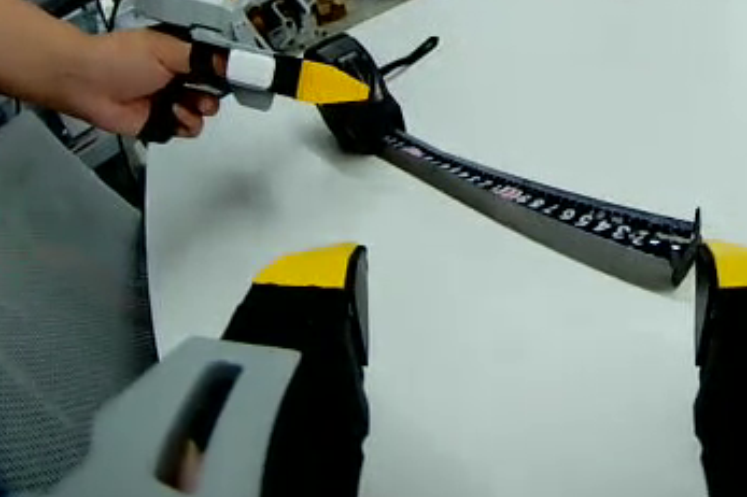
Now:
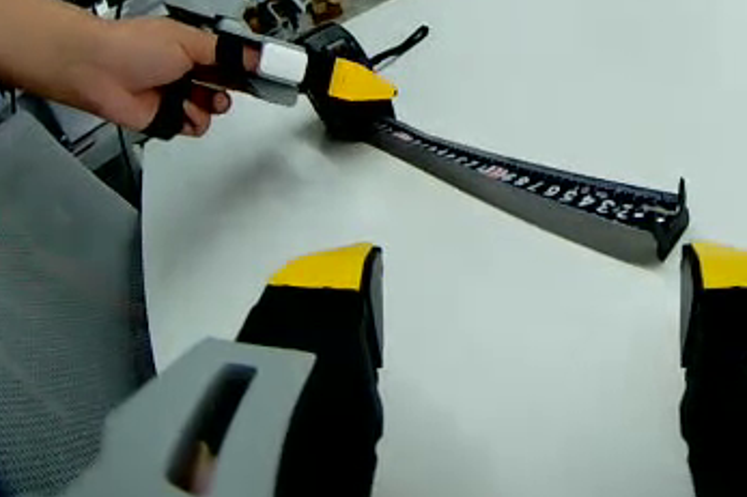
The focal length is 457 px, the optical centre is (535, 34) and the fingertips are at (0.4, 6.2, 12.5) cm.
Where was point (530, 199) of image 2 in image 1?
[545, 221]
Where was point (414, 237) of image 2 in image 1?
[426, 255]
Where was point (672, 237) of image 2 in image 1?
[687, 264]
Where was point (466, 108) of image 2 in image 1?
[477, 124]
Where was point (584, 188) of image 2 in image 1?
[600, 213]
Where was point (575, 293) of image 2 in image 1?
[590, 317]
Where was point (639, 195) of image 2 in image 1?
[655, 222]
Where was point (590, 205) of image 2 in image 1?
[606, 230]
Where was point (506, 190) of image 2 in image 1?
[521, 212]
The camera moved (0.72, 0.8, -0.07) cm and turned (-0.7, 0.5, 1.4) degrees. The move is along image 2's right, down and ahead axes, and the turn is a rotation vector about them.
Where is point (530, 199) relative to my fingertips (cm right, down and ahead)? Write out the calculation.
Match in image 1: (545, 221)
Lens distortion: too large to triangulate
Estimated depth ≈ 19.8 cm
Right of the camera ≈ -0.2 cm
Down from the camera ≈ 7.5 cm
From the fingertips = (right, down, depth) - fingertips = (-0.2, 7.5, 19.8) - (0.4, 6.2, 12.5) = (-0.6, 1.3, 7.3) cm
Between the fingers? no
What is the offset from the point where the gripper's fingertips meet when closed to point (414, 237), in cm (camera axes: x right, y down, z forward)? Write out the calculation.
Match in image 1: (426, 255)
Lens distortion: too large to triangulate
Estimated depth ≈ 20.4 cm
Right of the camera ≈ -6.0 cm
Down from the camera ≈ 10.1 cm
From the fingertips = (right, down, depth) - fingertips = (-6.0, 10.1, 20.4) - (0.4, 6.2, 12.5) = (-6.4, 3.9, 7.9) cm
Between the fingers? no
